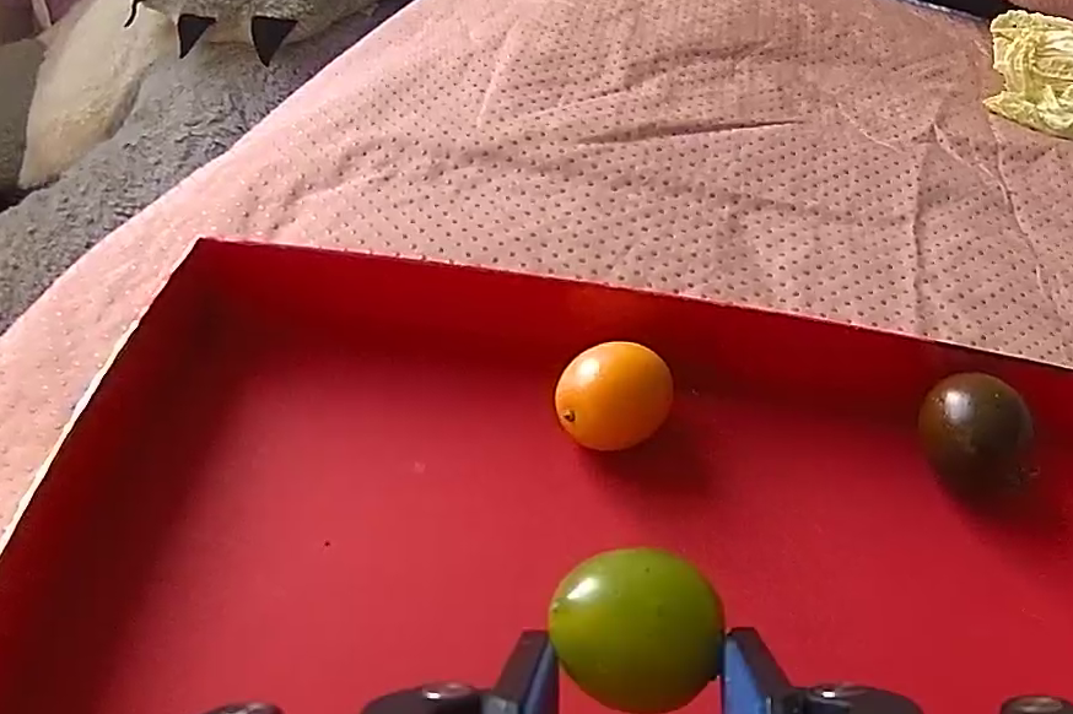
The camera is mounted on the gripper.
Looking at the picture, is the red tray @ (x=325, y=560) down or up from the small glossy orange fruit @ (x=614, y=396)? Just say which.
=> down
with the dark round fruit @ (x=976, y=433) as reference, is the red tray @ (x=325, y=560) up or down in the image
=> down
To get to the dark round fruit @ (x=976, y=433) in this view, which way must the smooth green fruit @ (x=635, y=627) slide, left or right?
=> right
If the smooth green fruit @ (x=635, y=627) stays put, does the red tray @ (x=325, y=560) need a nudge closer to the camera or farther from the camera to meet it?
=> closer
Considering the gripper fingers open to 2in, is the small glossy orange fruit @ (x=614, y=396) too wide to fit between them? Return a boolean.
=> false
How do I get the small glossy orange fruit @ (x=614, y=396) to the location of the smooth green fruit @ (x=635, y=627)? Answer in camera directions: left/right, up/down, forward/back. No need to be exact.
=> 0in to the right, 2in down, 4in back
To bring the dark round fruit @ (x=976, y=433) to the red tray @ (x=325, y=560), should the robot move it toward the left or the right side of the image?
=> left
